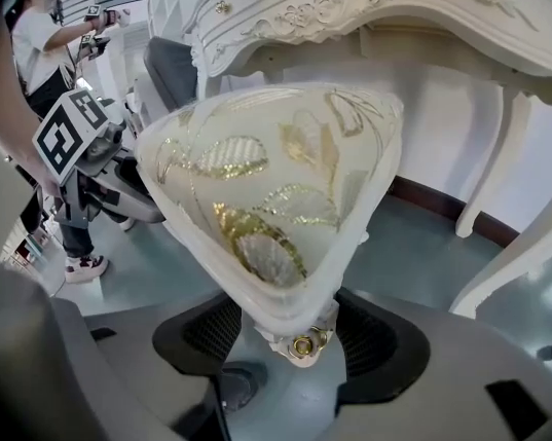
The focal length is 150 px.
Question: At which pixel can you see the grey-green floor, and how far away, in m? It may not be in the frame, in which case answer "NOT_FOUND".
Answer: <428, 247>, 0.386 m

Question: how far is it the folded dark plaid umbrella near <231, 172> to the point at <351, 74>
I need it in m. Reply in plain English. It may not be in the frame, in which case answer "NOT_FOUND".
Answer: NOT_FOUND

